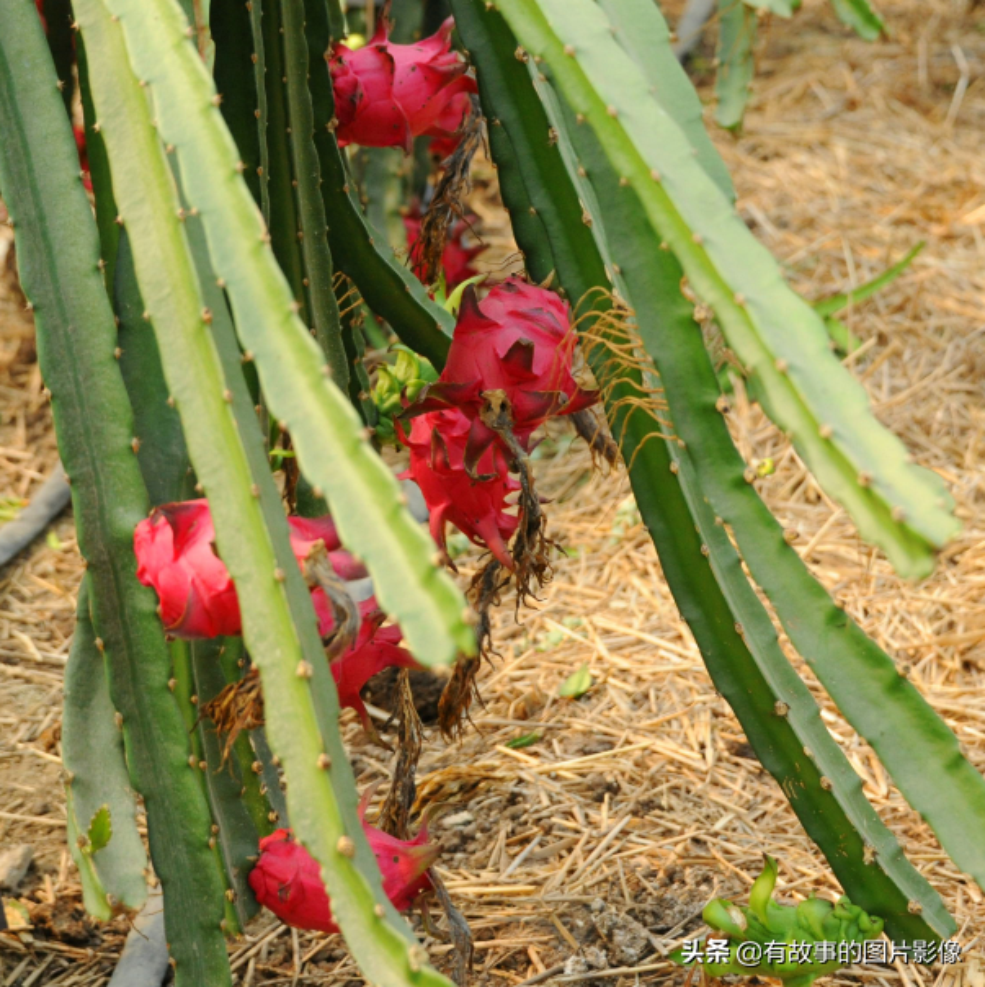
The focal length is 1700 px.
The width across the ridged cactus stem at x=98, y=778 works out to 4 cm.
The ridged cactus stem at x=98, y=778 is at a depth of 111 cm.
